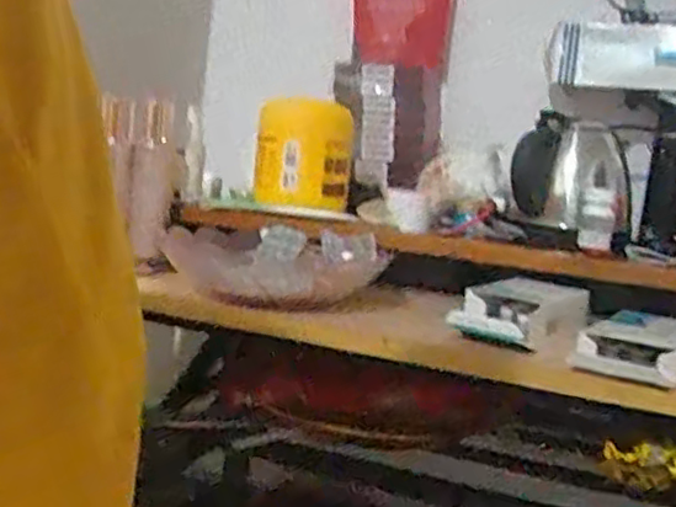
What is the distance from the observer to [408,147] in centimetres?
109.3

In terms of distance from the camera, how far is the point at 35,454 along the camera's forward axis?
0.247 metres

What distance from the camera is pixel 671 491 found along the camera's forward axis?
76.6 centimetres

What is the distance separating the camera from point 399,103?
3.594ft

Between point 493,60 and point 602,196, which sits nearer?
point 602,196

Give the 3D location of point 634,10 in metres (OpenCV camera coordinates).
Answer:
(0.372, -0.305, 0.974)

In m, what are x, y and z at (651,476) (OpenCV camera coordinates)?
(0.303, 0.215, 0.769)

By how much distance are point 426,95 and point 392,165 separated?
112mm

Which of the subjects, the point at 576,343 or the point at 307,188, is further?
the point at 307,188

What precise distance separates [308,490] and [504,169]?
45.4cm

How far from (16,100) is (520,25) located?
0.911m

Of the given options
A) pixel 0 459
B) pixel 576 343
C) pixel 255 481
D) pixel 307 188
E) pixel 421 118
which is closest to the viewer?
pixel 0 459

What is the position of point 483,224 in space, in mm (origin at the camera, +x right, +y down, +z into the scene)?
(161, -32, 878)

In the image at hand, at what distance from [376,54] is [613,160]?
1.261 feet

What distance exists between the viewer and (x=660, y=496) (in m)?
0.775

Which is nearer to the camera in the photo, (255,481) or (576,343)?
(576,343)

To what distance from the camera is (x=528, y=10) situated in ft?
3.400

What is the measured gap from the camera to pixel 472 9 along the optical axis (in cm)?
108.3

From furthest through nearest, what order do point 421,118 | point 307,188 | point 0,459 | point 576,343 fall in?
1. point 421,118
2. point 307,188
3. point 576,343
4. point 0,459

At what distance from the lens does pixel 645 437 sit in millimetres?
791

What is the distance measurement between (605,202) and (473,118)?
0.953 feet

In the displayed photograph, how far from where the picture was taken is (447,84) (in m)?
1.110

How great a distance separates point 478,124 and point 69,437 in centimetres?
88.1
